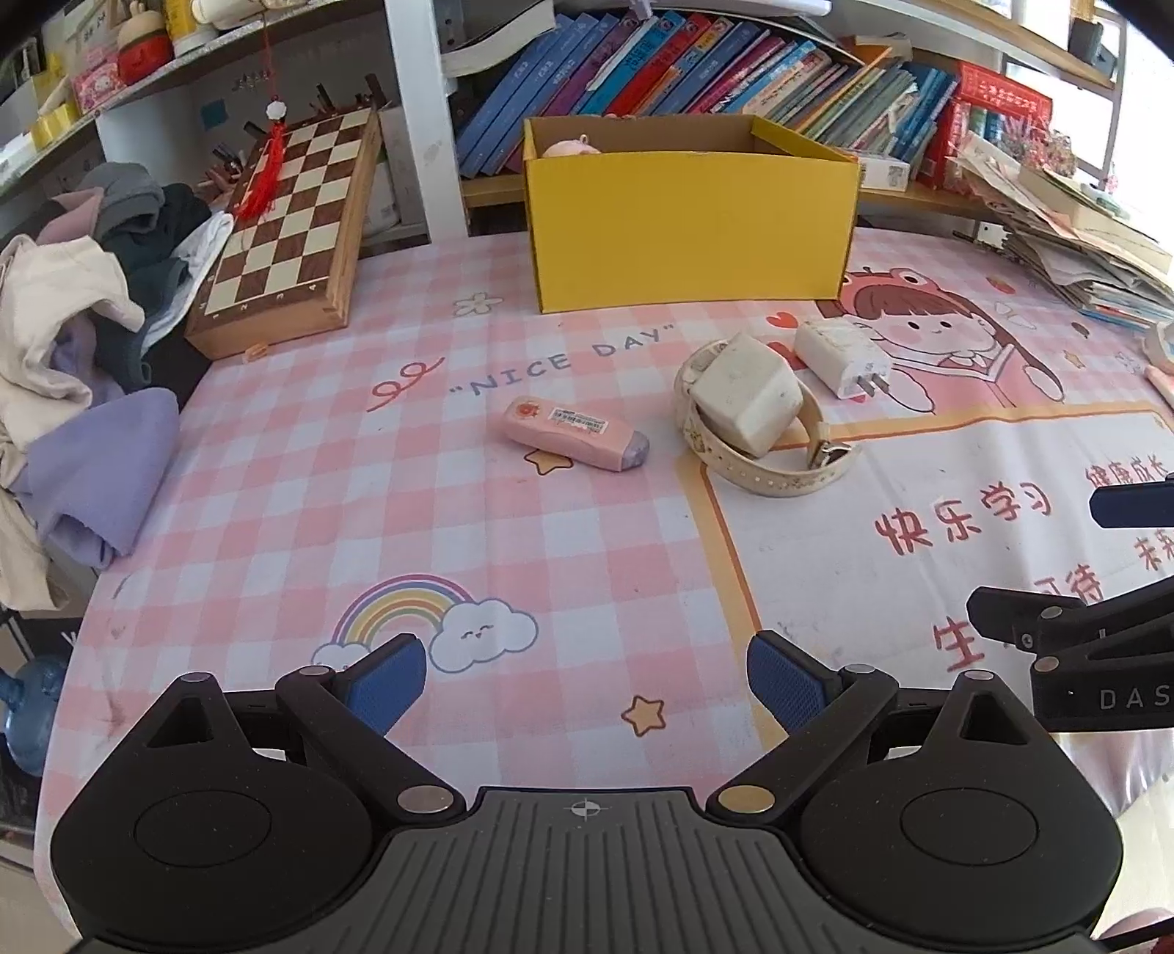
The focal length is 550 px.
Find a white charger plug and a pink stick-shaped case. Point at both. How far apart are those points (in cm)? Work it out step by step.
White charger plug: pixel (842, 358), depth: about 29.0 cm
Pink stick-shaped case: pixel (574, 442), depth: about 26.9 cm
Difference across the image: about 16.6 cm
Depth difference = 29.0 - 26.9 = 2.1 cm
Total distance = sqrt(difference across the image^2 + depth difference^2) = sqrt(16.6^2 + 2.1^2) = 16.7 cm
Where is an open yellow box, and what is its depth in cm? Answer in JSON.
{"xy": [690, 221], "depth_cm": 33.3}
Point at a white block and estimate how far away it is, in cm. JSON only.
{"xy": [747, 404], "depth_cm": 23.5}
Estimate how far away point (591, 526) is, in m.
0.252
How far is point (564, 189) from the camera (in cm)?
31.0
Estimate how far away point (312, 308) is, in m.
0.368
